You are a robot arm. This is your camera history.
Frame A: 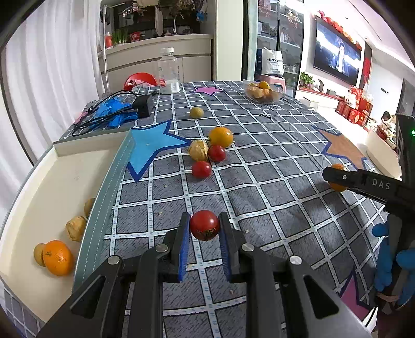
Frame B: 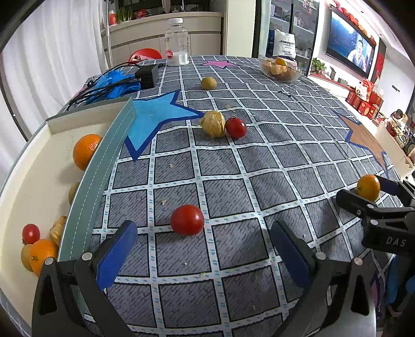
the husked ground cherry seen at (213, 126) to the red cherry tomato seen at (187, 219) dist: 10.1 centimeters
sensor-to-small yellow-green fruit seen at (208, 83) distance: 24.4 centimeters
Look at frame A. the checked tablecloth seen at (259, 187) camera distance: 18.4 centimeters
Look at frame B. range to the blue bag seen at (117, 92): 24.5 centimeters
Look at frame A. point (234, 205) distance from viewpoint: 16.7 centimeters
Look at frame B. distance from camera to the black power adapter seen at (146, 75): 25.0 centimeters
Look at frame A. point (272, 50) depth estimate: 117.9 centimeters
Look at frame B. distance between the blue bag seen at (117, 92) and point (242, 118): 24.2 centimeters
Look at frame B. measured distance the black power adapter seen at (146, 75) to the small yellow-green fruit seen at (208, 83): 12.3 centimeters
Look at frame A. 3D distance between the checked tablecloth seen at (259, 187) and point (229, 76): 153.9 centimeters
